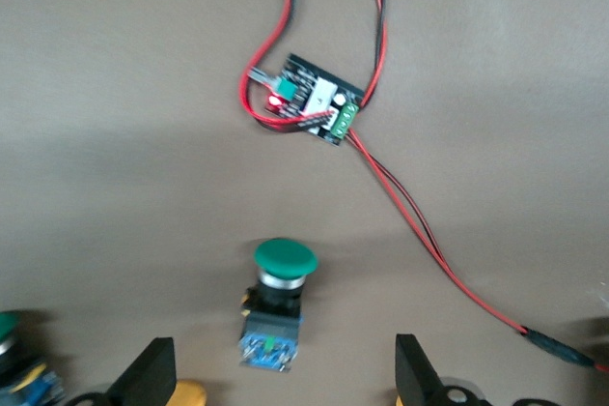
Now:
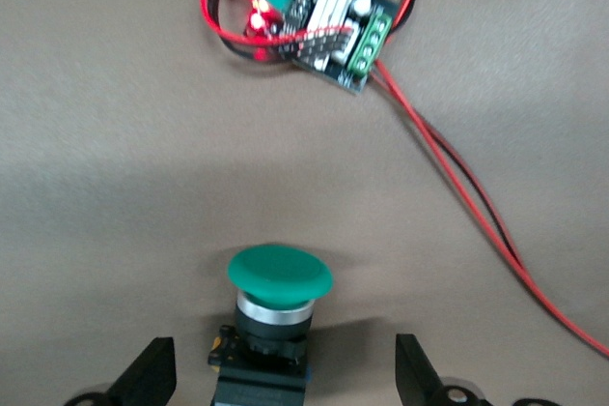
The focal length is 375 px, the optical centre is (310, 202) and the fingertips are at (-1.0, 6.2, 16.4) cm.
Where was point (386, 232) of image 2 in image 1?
[353, 232]
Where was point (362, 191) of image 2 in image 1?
[339, 207]
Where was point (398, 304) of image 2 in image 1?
[360, 276]
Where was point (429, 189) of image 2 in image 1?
[382, 206]
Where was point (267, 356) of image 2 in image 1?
[276, 306]
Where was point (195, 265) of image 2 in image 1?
[232, 250]
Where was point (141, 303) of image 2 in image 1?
[197, 271]
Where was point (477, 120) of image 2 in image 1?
[414, 163]
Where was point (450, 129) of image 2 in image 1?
[396, 168]
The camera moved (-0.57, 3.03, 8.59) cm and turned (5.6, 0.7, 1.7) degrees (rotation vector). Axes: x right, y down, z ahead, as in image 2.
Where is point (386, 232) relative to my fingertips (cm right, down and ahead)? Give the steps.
Match in image 1: (353, 232)
Lens distortion: small
With the camera's turn undone = (353, 232) rotated by (-5.6, -0.7, -1.7) degrees = (350, 268)
Parallax in x = 350 - 386 = -36 px
Pixels from centre = 350 - 310 = 40 px
Depth = (focal length × move right - pixels from centre × move ahead) / parallax = (375 × (-0.57) - 40 × 8.59) / (-36) = (-213.75 - 343.6) / (-36) = -557.35 / (-36) = 15.5 cm
Right of the camera = (x - centre x) × depth / focal length = (386 - 310) × 15.5 / 375 = 3.1 cm
Down from the camera = (y - centre y) × depth / focal length = (232 - 202) × 15.5 / 375 = 1.2 cm
Offset = (right, down, depth) - fingertips = (3.1, 1.2, 15.5) - (-1.0, 6.2, 16.4) = (4.1, -5.0, -0.9) cm
Between the fingers? no
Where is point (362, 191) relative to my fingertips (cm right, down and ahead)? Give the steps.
Match in image 1: (339, 207)
Lens distortion: small
With the camera's turn undone = (339, 207) rotated by (-5.6, -0.7, -1.7) degrees = (335, 243)
Parallax in y = 243 - 191 = 52 px
Pixels from centre = 243 - 202 = 41 px
Depth = (focal length × move down - pixels from centre × move ahead) / parallax = (375 × 3.03 - 41 × 8.59) / 52 = (1136.25 - 352.19) / 52 = 784.06 / 52 = 15.1 cm
Right of the camera = (x - centre x) × depth / focal length = (362 - 310) × 15.1 / 375 = 2.1 cm
Down from the camera = (y - centre y) × depth / focal length = (191 - 202) × 15.1 / 375 = -0.4 cm
Offset = (right, down, depth) - fingertips = (2.1, -0.4, 15.1) - (-1.0, 6.2, 16.4) = (3.1, -6.6, -1.3) cm
Between the fingers? no
